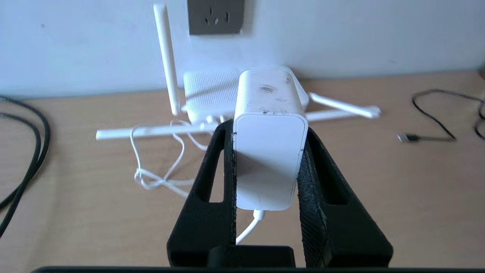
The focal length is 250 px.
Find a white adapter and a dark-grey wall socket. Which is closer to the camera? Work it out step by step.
White adapter: at (270, 129), depth ≈ 9.1 cm
Dark-grey wall socket: at (214, 14), depth ≈ 38.6 cm
Compare the depths: 9.1 < 38.6
Answer: white adapter
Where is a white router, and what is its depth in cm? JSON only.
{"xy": [211, 86], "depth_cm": 39.7}
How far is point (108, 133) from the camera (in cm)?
35.1
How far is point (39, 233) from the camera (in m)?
0.27
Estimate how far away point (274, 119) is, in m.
0.09
